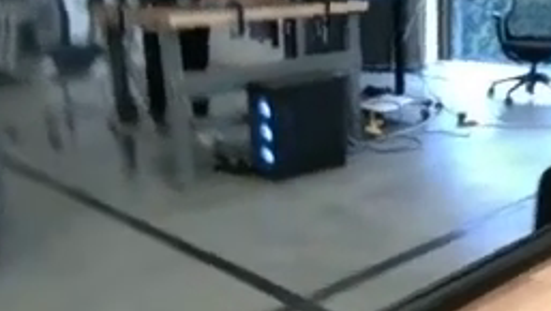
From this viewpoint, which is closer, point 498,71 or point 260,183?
point 260,183

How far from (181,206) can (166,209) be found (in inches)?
2.41

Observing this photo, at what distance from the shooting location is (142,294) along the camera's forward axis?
229.3 centimetres

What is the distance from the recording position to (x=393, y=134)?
3.95 meters

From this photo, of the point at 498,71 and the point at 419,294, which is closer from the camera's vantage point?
the point at 419,294

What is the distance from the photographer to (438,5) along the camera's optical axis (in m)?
4.99

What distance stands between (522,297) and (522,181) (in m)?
2.69

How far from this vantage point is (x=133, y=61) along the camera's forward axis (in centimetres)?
370.0

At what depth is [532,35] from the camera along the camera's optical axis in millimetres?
4293

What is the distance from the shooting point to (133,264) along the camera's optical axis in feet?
8.30

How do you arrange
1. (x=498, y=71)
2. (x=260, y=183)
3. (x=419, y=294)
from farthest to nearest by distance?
(x=498, y=71) → (x=260, y=183) → (x=419, y=294)

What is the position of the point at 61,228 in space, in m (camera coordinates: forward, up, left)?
(2.958, -0.297, 0.827)

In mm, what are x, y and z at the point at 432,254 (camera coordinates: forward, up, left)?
(2366, -342, -544)

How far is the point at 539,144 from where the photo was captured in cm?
351.5

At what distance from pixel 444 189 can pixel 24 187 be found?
1.95m

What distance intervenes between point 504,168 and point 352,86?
0.82 metres

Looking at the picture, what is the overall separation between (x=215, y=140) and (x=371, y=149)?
80.2 centimetres

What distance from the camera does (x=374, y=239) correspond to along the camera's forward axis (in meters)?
2.55

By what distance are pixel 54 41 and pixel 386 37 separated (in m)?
1.76

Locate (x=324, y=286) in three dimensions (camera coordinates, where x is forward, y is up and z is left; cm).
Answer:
(221.8, -41.8, -15.8)

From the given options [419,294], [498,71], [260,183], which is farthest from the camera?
[498,71]

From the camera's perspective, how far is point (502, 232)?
2.48 metres
